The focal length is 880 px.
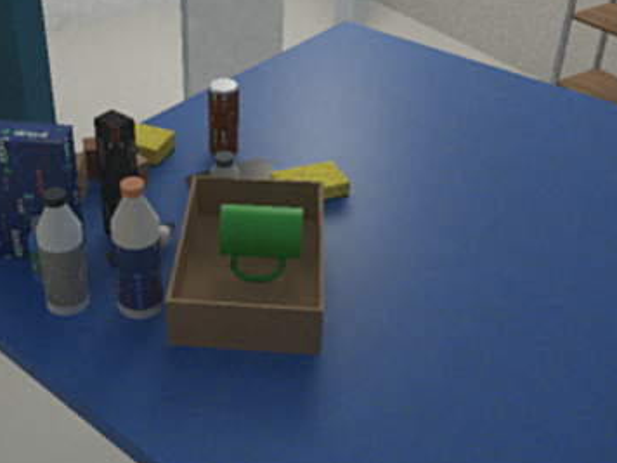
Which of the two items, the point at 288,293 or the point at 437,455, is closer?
the point at 437,455

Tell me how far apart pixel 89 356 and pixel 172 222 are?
282mm

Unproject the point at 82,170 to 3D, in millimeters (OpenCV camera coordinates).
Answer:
(-368, -98, 1399)

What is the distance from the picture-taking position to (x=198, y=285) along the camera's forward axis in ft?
4.126

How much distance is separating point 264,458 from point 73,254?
0.364m

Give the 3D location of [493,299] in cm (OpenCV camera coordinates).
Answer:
(25.3, 9.3, 127.7)

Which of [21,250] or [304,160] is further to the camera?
[304,160]

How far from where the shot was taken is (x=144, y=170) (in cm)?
144.5

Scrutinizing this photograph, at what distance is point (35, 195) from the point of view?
1.213m

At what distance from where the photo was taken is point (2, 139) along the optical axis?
1.164 metres

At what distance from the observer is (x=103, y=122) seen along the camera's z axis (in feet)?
4.004

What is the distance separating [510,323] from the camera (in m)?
1.238

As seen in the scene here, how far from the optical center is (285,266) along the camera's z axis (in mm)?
1305

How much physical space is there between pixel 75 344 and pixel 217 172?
0.367m

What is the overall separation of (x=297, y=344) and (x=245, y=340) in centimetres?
6.7

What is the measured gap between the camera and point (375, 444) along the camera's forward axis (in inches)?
41.41

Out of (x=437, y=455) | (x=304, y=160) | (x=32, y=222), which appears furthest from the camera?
(x=304, y=160)
